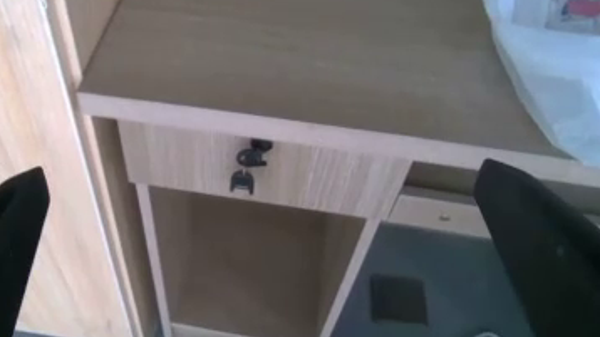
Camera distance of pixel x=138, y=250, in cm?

Its depth is about 77.2 centimetres.

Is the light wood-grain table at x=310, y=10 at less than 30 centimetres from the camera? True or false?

false

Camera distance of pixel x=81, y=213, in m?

About 0.627 metres from the camera.

